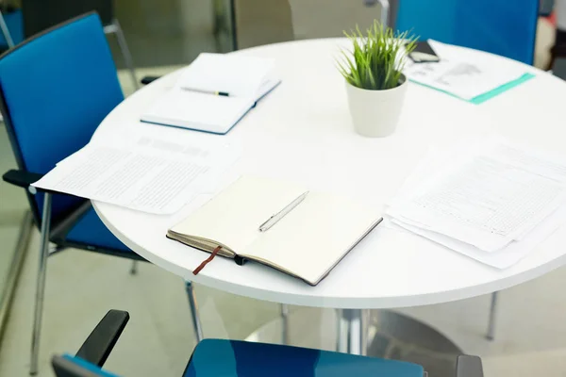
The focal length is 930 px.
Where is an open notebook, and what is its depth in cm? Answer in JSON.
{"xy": [288, 235], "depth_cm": 121.4}
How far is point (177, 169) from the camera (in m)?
1.380
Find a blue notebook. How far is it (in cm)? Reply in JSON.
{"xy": [214, 93], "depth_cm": 158.7}
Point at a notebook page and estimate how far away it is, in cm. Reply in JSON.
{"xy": [240, 211], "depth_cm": 126.1}
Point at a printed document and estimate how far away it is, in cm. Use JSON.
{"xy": [142, 172], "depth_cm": 137.5}
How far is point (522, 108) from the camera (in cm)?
152.1
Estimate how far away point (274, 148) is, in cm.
144.1
